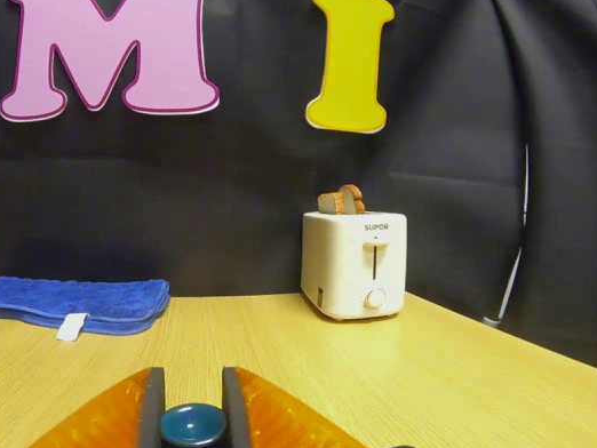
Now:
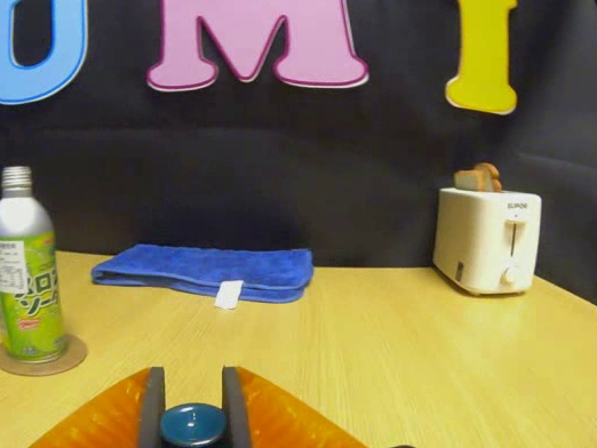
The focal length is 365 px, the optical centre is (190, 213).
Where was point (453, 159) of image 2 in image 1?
[317, 181]
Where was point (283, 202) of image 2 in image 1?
[134, 232]
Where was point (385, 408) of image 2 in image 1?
out of view
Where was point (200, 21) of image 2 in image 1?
[55, 48]
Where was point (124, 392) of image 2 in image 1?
on the gripper
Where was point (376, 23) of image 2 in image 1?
[235, 45]
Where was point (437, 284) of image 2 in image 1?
[300, 310]
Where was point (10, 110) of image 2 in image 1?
out of view
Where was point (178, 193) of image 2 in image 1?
[31, 224]
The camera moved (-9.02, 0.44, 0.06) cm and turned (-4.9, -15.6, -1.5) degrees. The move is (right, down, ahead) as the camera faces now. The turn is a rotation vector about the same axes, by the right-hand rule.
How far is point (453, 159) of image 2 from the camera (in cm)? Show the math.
In image 1: (317, 181)
Lens distortion: too large to triangulate
Depth by eye: about 53.3 cm
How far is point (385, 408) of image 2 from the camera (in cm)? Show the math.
In image 1: out of view, so can't triangulate
Depth by eye: about 22.1 cm
